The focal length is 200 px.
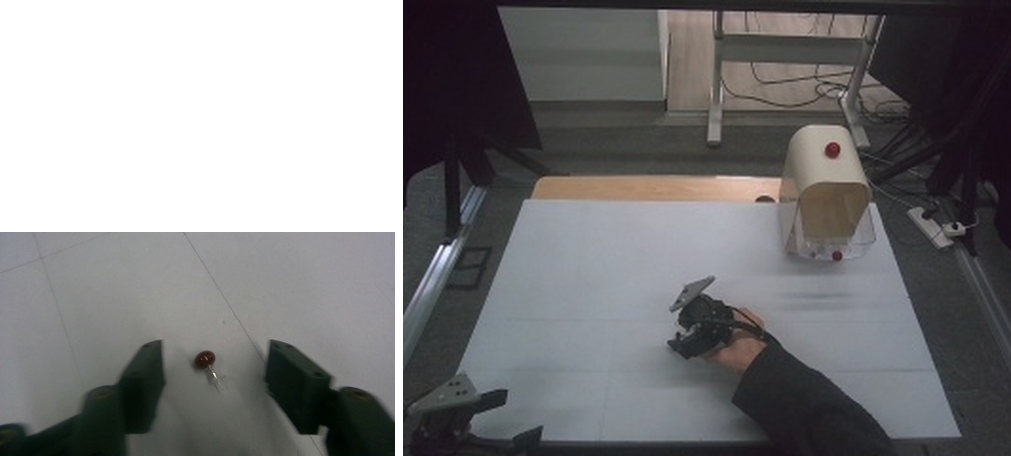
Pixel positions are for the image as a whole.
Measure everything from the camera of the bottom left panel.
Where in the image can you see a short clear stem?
(213, 375)

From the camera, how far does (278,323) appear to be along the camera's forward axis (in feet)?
0.375

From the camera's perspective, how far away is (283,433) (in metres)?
0.098

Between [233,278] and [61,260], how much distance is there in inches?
4.32

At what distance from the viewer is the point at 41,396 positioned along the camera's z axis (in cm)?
10.4

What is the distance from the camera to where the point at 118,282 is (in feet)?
0.403

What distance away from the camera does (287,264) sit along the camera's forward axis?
0.126 m

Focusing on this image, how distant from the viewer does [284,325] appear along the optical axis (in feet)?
0.374

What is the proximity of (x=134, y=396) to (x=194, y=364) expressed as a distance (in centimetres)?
4.8

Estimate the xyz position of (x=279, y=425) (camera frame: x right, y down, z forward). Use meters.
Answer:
(0.041, 0.040, 0.099)

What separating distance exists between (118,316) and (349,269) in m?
0.144

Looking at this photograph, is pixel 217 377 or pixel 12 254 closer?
pixel 217 377

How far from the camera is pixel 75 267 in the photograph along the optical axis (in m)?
0.126

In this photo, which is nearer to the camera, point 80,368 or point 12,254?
point 80,368

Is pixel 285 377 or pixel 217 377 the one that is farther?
pixel 217 377

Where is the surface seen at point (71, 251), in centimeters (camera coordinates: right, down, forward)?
(-8.1, -6.0, 12.9)

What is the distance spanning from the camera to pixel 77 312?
0.118m

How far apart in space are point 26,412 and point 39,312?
0.185 ft
